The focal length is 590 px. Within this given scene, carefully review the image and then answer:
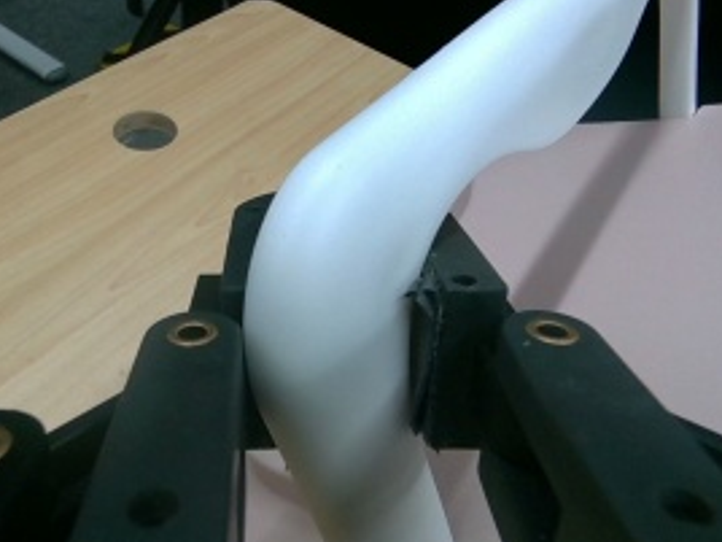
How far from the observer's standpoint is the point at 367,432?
9.7 centimetres

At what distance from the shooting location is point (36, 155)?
407 millimetres

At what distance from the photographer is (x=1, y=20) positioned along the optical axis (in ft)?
5.189

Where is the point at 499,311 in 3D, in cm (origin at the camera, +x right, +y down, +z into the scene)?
(2.0, 0.6, 8.7)

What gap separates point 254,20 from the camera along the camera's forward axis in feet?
1.908

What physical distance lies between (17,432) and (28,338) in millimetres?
298

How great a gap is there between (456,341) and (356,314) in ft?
0.049

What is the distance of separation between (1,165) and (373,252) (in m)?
0.408

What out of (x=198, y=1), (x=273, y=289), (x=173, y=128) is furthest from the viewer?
(x=198, y=1)

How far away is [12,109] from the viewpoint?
4.473 feet

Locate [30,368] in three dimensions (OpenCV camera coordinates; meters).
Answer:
(-0.182, 0.054, 0.305)

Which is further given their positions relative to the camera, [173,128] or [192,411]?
[173,128]

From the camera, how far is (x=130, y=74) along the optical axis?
489 millimetres

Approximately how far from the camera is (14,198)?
1.235 feet

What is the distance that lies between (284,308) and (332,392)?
16mm

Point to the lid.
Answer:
(699, 244)

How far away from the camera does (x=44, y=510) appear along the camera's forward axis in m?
0.060

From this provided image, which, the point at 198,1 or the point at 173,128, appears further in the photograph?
the point at 198,1
